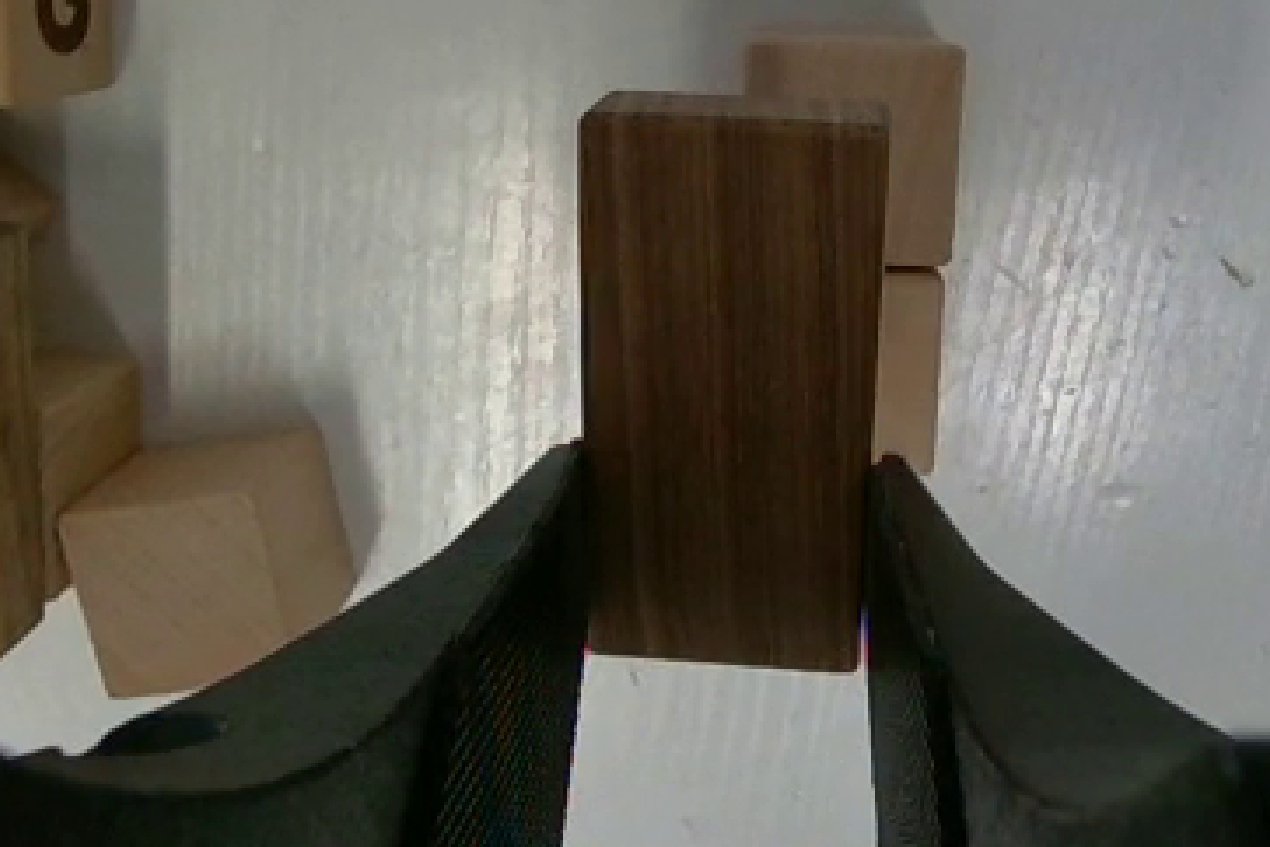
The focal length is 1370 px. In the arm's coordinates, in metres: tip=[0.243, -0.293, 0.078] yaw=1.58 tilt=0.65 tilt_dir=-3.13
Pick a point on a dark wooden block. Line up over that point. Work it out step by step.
Dark wooden block: at (729, 372)
Spot straight below the gripper: (727, 479)
Offset right in the image ≈ 0.001 m
Offset up in the image ≈ 0.015 m
Image right, in the arm's axes = (cos(yaw), sin(yaw)) = (cos(1.58), sin(1.58)) = (-0.009, 1.000)
Image up, in the arm's axes = (-sin(yaw), cos(yaw)) = (-1.000, -0.009)
Move = offset right · image right + offset up · image up = 0.001 · (-0.009, 1.000) + 0.015 · (-1.000, -0.009) = (-0.015, 0.001) m
Goal = tip + move = (0.243, -0.293) + (-0.015, 0.001) = (0.228, -0.292) m
Distance to move = √((-0.015)² + 0.001²) = 0.015 m
Lined up to begin with (within 0.02 m)? 0.015 < 0.02, so yes
